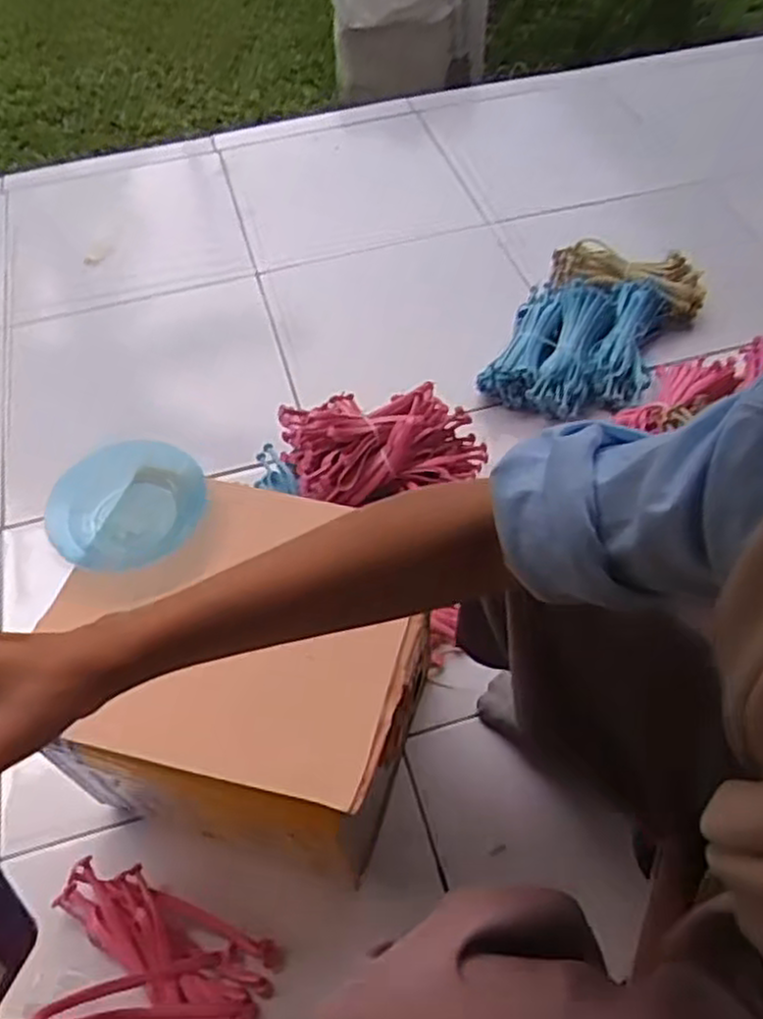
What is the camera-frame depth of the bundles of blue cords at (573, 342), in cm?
104.0
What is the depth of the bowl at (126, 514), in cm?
64.3
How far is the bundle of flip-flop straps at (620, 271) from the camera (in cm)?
112.6
